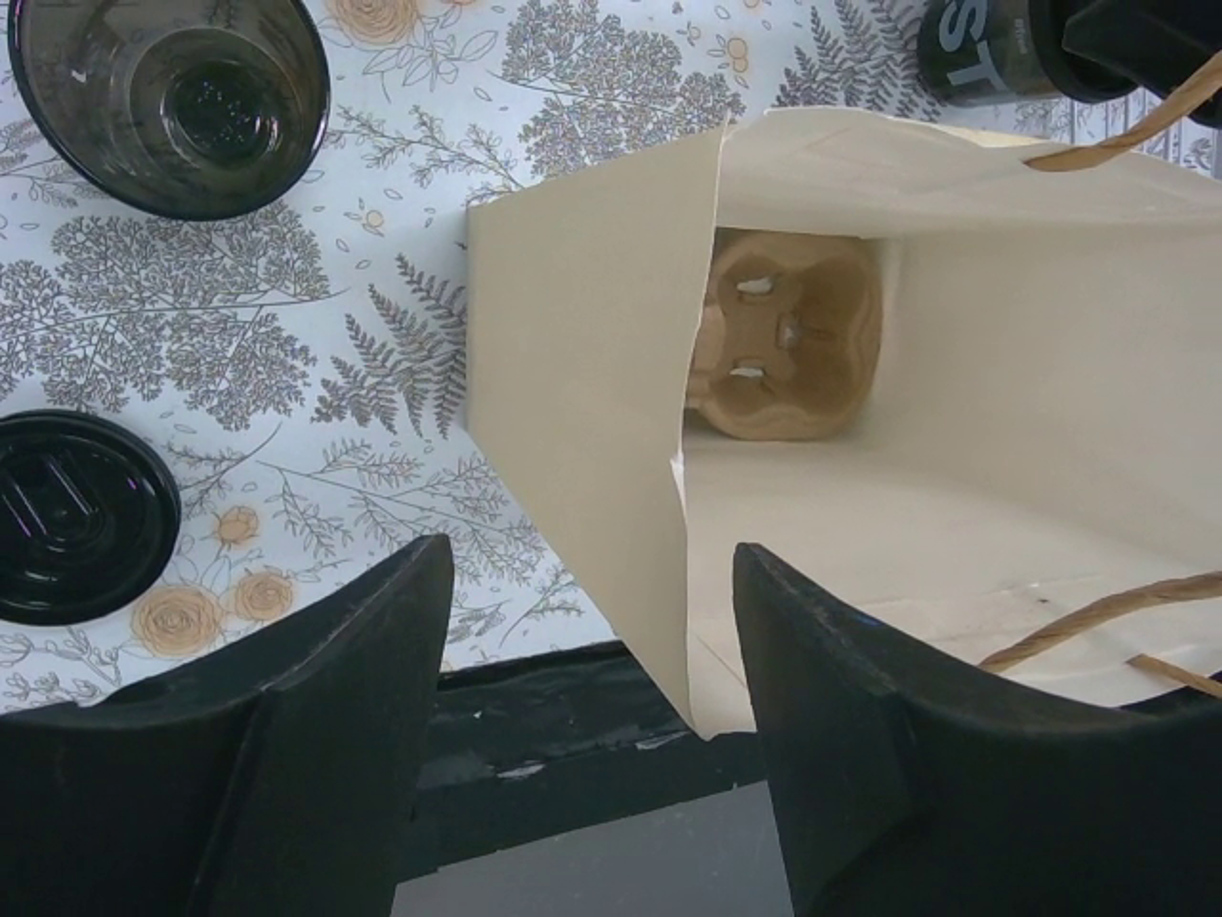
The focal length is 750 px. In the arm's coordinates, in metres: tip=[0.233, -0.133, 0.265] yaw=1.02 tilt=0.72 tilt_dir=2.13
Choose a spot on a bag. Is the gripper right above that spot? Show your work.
Bag: pixel (1020, 476)
Spot straight below the gripper: (414, 388)
Error right in the picture ≈ 0.234 m
Error up in the picture ≈ -0.028 m
Picture right, in the arm's axes = (cos(yaw), sin(yaw)) = (cos(1.02), sin(1.02)) = (0.523, 0.852)
Picture up, in the arm's axes = (-sin(yaw), cos(yaw)) = (-0.852, 0.523)
Move = error right × picture right + error up × picture up = 0.234 × (0.523, 0.852) + (-0.028) × (-0.852, 0.523) = (0.146, 0.185) m
Target = tip + move = (0.233, -0.133) + (0.146, 0.185) = (0.379, 0.052) m
Distance to move = √(0.146² + 0.185²) = 0.236 m
Lined up (within 0.02 m)? 0.236 ≥ 0.02, so no
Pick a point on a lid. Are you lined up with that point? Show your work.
Lid: pixel (90, 511)
Spot straight below the gripper: (414, 388)
Error right in the picture ≈ -0.142 m
Error up in the picture ≈ -0.045 m
Picture right, in the arm's axes = (cos(yaw), sin(yaw)) = (cos(1.02), sin(1.02)) = (0.523, 0.852)
Picture up, in the arm's axes = (-sin(yaw), cos(yaw)) = (-0.852, 0.523)
Move = error right × picture right + error up × picture up = -0.142 × (0.523, 0.852) + (-0.045) × (-0.852, 0.523) = (-0.036, -0.145) m
Target = tip + move = (0.233, -0.133) + (-0.036, -0.145) = (0.197, -0.278) m
Distance to move = √((-0.036)² + (-0.145)²) = 0.149 m
Lined up (within 0.02 m)? 0.149 ≥ 0.02, so no
